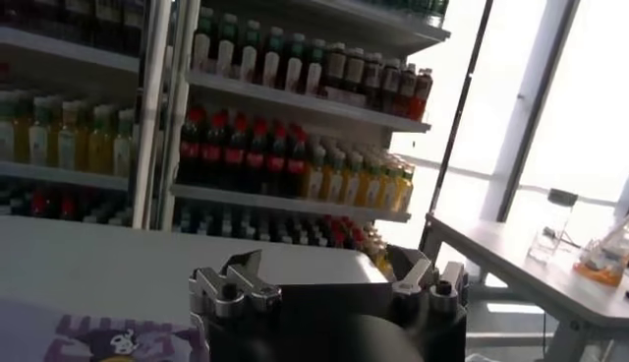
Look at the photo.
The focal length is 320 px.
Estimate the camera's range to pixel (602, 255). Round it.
Approx. 79cm
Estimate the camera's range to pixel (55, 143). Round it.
Approx. 96cm
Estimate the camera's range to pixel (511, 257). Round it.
Approx. 80cm
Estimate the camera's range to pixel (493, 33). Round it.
Approx. 189cm
